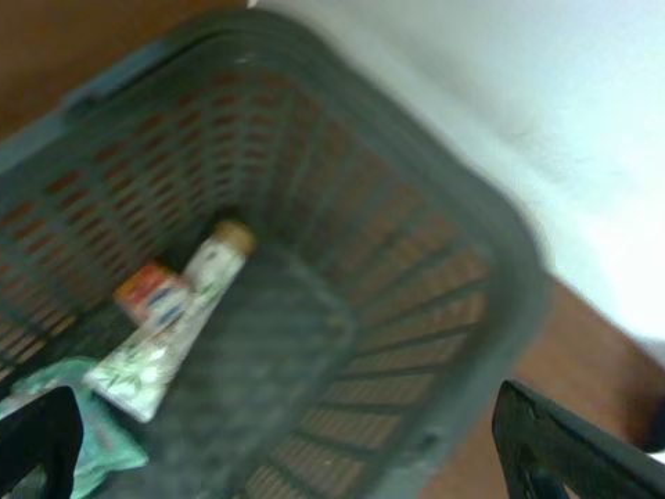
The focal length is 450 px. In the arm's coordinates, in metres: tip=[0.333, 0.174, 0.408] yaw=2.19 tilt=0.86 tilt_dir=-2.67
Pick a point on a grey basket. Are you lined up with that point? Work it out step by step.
Grey basket: at (374, 325)
Going straight down, the gripper lands at: (222, 429)
Gap right in the image ≈ 0.158 m
Gap up in the image ≈ 0.108 m
Image right, in the arm's axes = (cos(yaw), sin(yaw)) = (cos(2.19), sin(2.19)) = (-0.580, 0.814)
Image up, in the arm's axes = (-sin(yaw), cos(yaw)) = (-0.814, -0.580)
Move = gap right · image right + gap up · image up = 0.158 · (-0.580, 0.814) + 0.108 · (-0.814, -0.580) = (-0.180, 0.066) m
Goal = tip + move = (0.333, 0.174) + (-0.180, 0.066) = (0.153, 0.240) m
Length of the move = √((-0.180)² + 0.066²) = 0.192 m
Lined up (within 0.02 m)? 0.192 ≥ 0.02, so no
